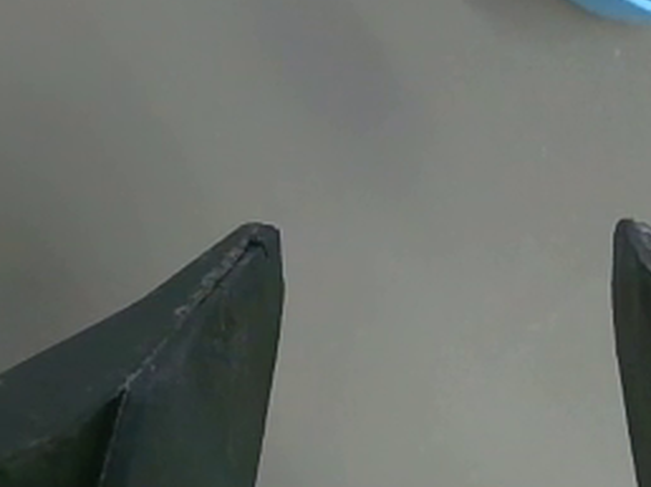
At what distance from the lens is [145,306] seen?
0.113 metres

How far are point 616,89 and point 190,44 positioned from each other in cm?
11.6

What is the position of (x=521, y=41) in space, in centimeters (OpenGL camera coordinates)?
(5.3, 5.5, -26.1)

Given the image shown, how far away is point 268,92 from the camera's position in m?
0.258

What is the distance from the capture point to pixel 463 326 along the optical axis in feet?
0.892

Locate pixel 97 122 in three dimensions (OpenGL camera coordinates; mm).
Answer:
(-58, 31, -257)

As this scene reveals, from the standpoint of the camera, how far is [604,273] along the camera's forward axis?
0.894 feet

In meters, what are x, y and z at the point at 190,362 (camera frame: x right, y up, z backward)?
(-0.013, -0.012, -0.103)

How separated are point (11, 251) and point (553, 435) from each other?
153 millimetres

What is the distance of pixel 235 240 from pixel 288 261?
0.125 metres

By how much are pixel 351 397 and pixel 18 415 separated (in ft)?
0.635

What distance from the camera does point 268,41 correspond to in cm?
25.6

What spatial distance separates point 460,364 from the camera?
0.273 meters

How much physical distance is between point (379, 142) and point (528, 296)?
0.195 feet

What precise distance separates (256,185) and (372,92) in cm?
3.9

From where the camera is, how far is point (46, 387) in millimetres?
92

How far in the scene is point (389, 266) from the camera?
0.268m

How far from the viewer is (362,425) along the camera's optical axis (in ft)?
0.899
